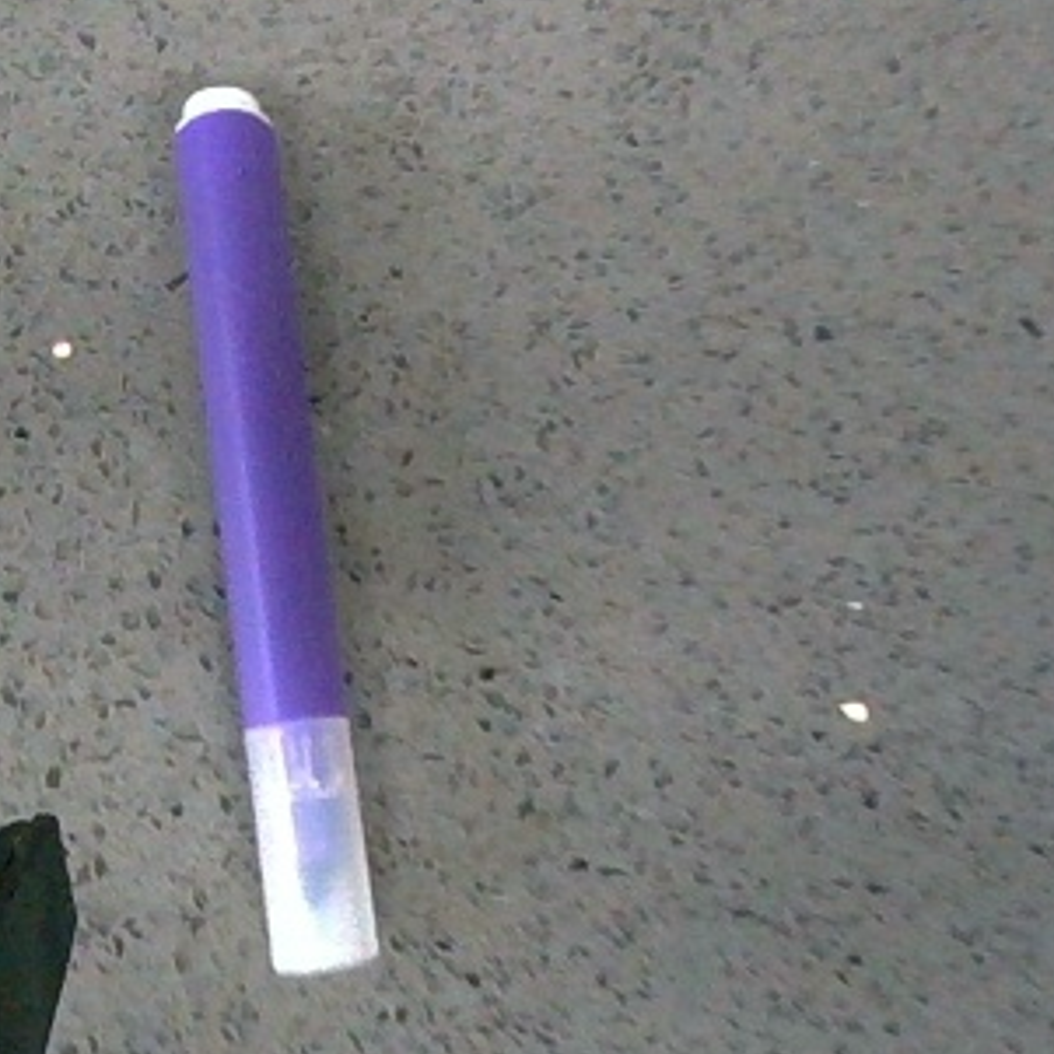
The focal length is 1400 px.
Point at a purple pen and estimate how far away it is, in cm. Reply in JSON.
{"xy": [225, 141], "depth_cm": 20.9}
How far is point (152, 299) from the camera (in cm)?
21.6
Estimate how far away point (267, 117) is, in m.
0.23
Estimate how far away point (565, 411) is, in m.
0.23
